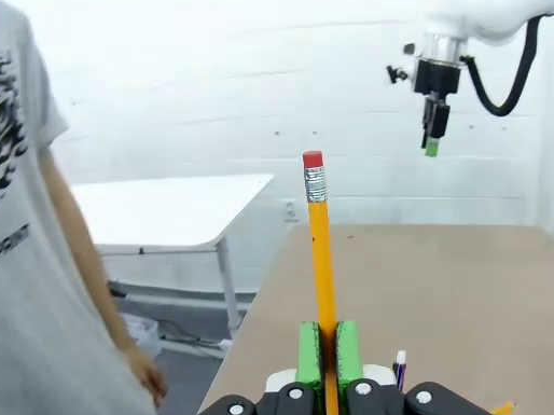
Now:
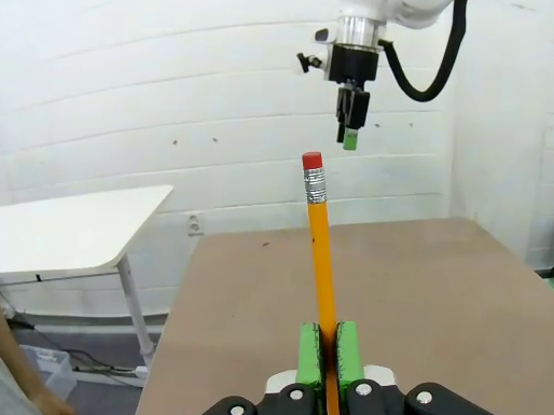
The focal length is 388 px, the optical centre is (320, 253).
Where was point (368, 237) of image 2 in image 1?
[443, 238]
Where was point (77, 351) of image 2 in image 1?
[166, 321]
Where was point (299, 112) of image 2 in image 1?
[394, 111]
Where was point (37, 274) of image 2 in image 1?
[140, 247]
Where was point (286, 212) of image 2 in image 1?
[378, 207]
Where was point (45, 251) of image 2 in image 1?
[151, 228]
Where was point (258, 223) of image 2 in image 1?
[350, 215]
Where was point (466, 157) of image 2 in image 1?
out of view
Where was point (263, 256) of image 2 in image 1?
[347, 247]
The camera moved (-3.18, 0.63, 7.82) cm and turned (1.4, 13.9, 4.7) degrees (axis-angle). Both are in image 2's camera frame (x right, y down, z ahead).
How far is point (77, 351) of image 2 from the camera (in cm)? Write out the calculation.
Same point in image 1: (166, 321)
Lens distortion: too large to triangulate
Depth by eye: about 173.3 cm
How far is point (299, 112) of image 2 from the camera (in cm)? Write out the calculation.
Same point in image 1: (394, 111)
Lens distortion: too large to triangulate
Depth by eye: about 153.9 cm
